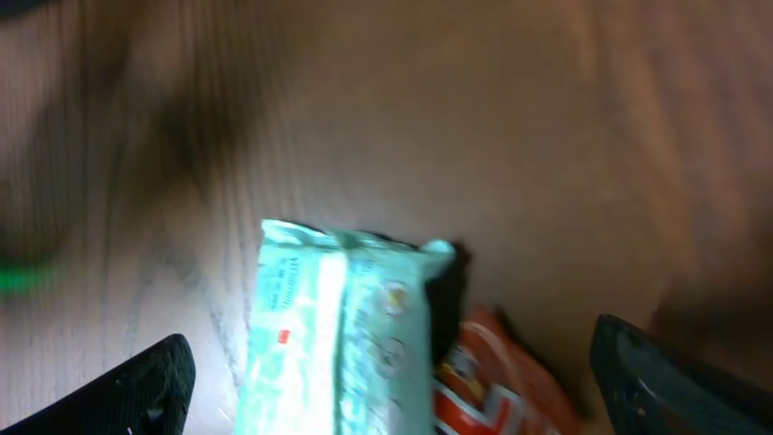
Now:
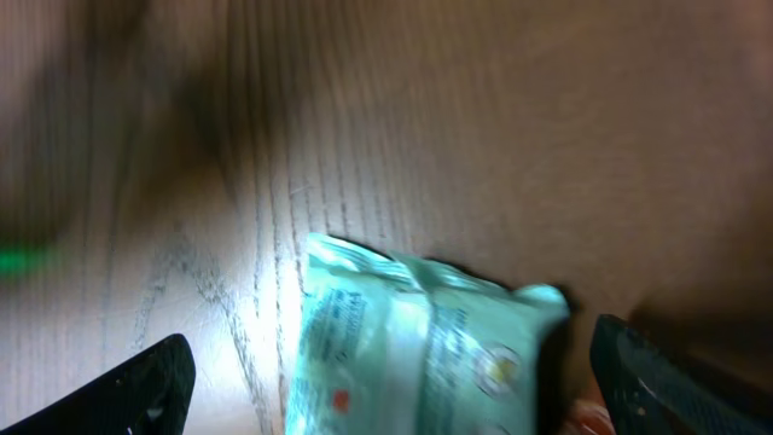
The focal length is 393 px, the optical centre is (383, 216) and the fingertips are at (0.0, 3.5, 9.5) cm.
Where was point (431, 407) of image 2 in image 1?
[347, 331]
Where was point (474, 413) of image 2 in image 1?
[376, 331]
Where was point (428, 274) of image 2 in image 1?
[351, 240]
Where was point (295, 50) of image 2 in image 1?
[248, 78]
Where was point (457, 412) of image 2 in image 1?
[365, 331]
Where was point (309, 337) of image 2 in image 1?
[262, 294]
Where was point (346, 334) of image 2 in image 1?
[288, 288]
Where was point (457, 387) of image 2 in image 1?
[365, 313]
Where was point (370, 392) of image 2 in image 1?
[306, 327]
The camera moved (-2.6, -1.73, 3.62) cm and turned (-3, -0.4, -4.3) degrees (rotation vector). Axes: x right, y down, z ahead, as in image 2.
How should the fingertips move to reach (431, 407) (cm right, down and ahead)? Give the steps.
Match in image 1: (347, 331)
Lens distortion: small
With the camera's turn undone = (347, 331) rotated by (3, 0.4, 4.3) degrees = (343, 306)
Parallax in y = 306 - 407 = -101 px
Pixels from centre = 306 - 216 = 90 px
Depth = (focal length × move down - pixels from centre × move ahead) / parallax = (393 × (-1.73) - 90 × 3.62) / (-101) = (-679.89 - 325.8) / (-101) = -1005.69 / (-101) = 10.0 cm
Right of the camera = (x - centre x) × depth / focal length = (431 - 383) × 10.0 / 393 = 1.2 cm
Down from the camera = (y - centre y) × depth / focal length = (407 - 216) × 10.0 / 393 = 4.9 cm
Offset = (right, down, depth) - fingertips = (1.2, 4.9, 10.0) - (0.0, 3.5, 9.5) = (1.2, 1.4, 0.5) cm
Between the fingers? maybe
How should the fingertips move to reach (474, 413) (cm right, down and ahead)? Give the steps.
Match in image 1: (376, 331)
Lens distortion: small
With the camera's turn undone = (376, 331) rotated by (3, 0.4, 4.3) degrees = (371, 308)
Parallax in y = 308 - 413 = -105 px
Pixels from centre = 308 - 216 = 92 px
Depth = (focal length × move down - pixels from centre × move ahead) / parallax = (393 × (-1.73) - 92 × 3.62) / (-105) = (-679.89 - 333.04) / (-105) = -1012.93 / (-105) = 9.6 cm
Right of the camera = (x - centre x) × depth / focal length = (474 - 383) × 9.6 / 393 = 2.2 cm
Down from the camera = (y - centre y) × depth / focal length = (413 - 216) × 9.6 / 393 = 4.8 cm
Offset = (right, down, depth) - fingertips = (2.2, 4.8, 9.6) - (0.0, 3.5, 9.5) = (2.2, 1.3, 0.1) cm
Between the fingers? maybe
